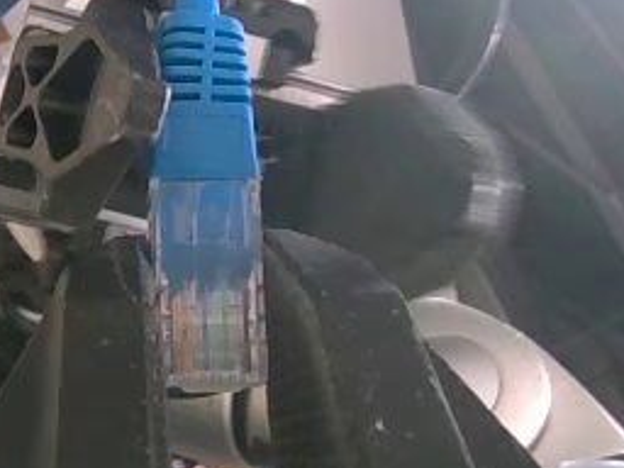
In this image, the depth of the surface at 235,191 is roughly 10.2 centimetres.
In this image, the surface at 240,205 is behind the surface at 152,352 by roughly 2.7 centimetres.
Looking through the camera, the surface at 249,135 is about 10.7 centimetres away.
